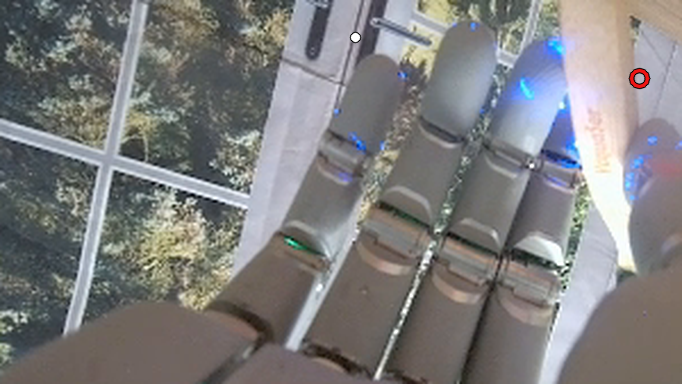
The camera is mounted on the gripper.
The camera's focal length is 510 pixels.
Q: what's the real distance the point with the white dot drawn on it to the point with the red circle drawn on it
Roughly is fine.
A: Around 30 centimetres.
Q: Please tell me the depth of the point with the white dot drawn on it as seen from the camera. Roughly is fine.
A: Roughly 50 centimetres.
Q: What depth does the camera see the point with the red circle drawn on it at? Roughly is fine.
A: 51 centimetres, roughly.
